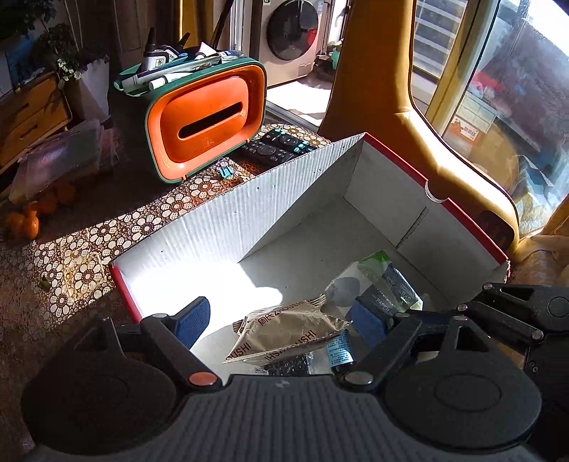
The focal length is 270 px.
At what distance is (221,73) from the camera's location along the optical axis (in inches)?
10.44

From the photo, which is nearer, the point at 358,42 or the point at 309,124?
the point at 358,42

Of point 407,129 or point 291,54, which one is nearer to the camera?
point 407,129

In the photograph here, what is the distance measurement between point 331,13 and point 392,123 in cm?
186.2

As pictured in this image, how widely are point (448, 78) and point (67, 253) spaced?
1105 millimetres

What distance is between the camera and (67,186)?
0.303 metres

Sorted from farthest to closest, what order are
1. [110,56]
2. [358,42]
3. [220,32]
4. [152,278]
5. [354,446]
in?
[110,56] > [358,42] > [220,32] > [152,278] > [354,446]

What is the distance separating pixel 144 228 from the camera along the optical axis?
11.99 inches

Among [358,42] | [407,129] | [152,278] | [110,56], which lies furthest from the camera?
[110,56]

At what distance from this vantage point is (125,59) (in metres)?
1.077

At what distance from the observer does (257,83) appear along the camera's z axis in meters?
0.320

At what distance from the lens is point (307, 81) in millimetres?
1785

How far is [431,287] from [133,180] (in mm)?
437

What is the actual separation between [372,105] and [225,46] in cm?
116.4

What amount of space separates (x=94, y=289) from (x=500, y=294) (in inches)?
15.15

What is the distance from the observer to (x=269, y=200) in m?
0.243

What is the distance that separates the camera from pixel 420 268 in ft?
0.969

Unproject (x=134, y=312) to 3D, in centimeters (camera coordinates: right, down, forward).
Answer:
(-9.0, 4.7, 14.2)

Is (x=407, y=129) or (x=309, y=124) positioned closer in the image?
(x=407, y=129)

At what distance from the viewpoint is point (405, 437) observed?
37mm

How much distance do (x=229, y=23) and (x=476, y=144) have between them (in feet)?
6.226

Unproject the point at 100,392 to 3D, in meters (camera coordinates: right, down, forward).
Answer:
(-0.044, 0.038, 0.045)

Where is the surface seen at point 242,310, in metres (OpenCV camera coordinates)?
(-0.038, 0.073, 0.257)
